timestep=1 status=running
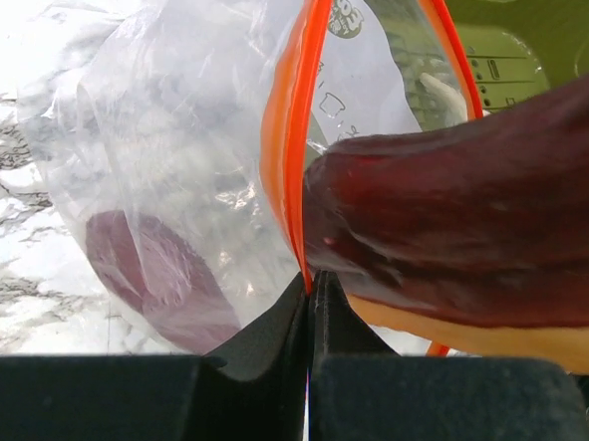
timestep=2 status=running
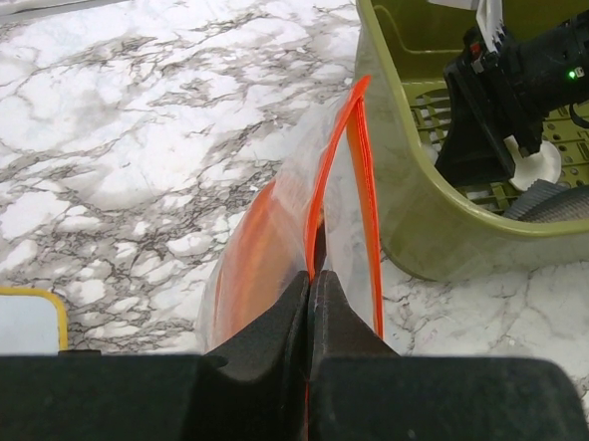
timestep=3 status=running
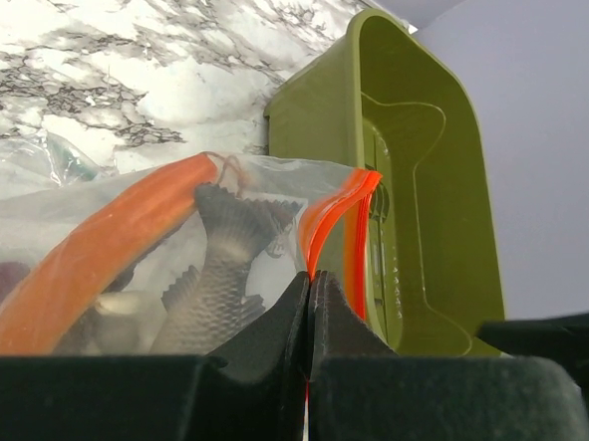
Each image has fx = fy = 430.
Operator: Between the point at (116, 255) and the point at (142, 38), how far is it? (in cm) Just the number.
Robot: 30.5
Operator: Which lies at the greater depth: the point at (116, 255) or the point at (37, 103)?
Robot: point at (37, 103)
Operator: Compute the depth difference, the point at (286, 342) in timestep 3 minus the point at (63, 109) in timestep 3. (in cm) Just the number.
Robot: -29.2
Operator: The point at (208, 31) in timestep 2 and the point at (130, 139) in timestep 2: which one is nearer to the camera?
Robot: point at (130, 139) in timestep 2
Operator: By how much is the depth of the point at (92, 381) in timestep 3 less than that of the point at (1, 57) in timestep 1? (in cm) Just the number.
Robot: 28.9
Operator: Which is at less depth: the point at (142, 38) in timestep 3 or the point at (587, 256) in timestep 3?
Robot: point at (142, 38) in timestep 3
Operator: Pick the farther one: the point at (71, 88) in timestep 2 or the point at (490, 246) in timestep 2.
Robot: point at (71, 88) in timestep 2
